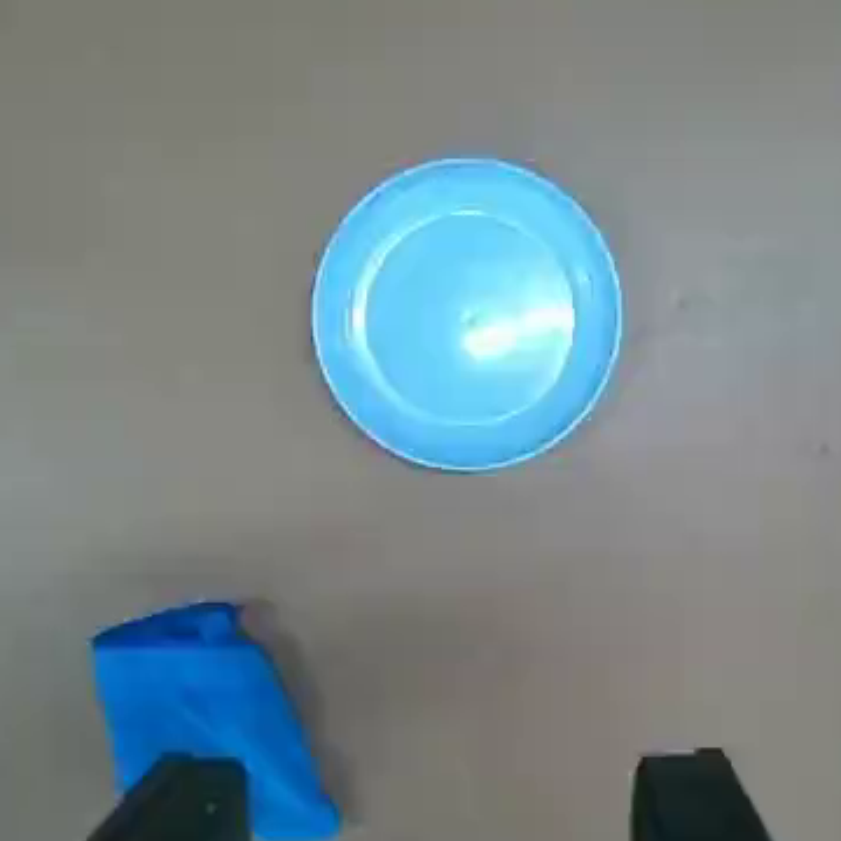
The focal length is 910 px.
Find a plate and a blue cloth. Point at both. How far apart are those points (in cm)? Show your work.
Plate: pixel (468, 290), depth ≈ 59.1 cm
Blue cloth: pixel (188, 685), depth ≈ 58.8 cm
Gap across the image ≈ 31.6 cm
Depth gap = 59.1 − 58.8 = 0.3 cm
Distance = √(gap across the image² + depth gap²) = √(31.6² + 0.3²) = 31.6 cm
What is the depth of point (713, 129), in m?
0.59
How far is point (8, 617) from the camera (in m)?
0.62
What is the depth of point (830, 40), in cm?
58.1
